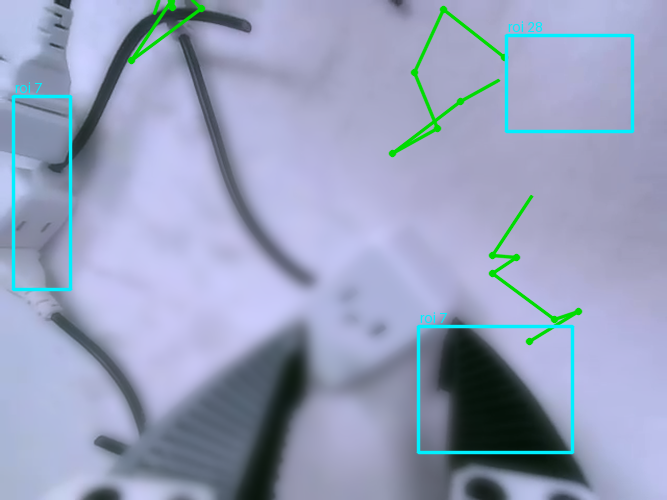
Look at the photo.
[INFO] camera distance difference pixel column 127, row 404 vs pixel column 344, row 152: 5 centimetres.
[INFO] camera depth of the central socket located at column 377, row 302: 13 centimetres.
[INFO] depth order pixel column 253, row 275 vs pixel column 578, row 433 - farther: Pixel column 253, row 275.
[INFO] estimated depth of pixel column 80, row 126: 19 centimetres.
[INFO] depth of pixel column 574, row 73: 12 centimetres.
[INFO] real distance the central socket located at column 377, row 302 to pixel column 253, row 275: 5 centimetres.
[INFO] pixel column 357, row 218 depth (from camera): 14 centimetres.
